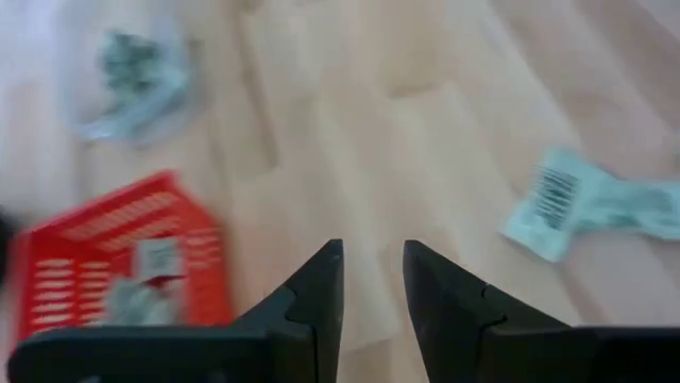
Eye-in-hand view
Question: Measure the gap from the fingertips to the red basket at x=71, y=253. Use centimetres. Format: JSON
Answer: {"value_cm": 22.1}

